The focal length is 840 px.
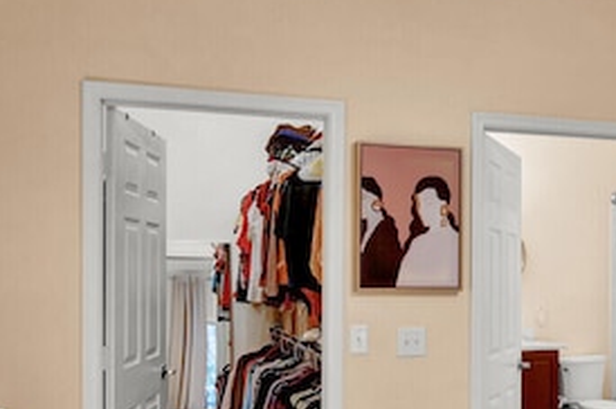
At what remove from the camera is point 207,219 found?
6.92 m

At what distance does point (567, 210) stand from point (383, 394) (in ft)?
12.3

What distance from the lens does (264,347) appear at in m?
6.18

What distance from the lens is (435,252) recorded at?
11.3 ft

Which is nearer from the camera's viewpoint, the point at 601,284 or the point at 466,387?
the point at 466,387

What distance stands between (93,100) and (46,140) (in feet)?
0.72

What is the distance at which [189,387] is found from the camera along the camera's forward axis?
22.0 feet

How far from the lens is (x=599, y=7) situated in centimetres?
370

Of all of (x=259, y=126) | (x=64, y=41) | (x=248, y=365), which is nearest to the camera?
(x=64, y=41)

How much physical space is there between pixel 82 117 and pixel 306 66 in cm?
85

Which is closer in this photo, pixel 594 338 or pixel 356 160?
pixel 356 160

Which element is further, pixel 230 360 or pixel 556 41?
pixel 230 360

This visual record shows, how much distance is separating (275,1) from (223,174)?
358 centimetres

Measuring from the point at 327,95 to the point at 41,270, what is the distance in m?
1.24

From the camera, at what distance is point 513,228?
4.21 meters

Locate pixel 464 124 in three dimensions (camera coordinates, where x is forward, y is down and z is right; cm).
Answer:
(355, -34, 66)

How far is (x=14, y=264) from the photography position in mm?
3199

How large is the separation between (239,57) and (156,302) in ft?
4.06

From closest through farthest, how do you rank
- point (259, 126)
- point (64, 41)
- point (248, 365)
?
point (64, 41) → point (248, 365) → point (259, 126)

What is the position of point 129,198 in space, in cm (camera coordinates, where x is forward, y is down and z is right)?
(363, -1, -70)

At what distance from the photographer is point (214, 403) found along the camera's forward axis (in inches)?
264

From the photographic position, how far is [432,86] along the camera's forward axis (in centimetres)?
355

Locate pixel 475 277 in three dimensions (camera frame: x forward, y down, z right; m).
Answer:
(3.50, 0.31, 0.71)
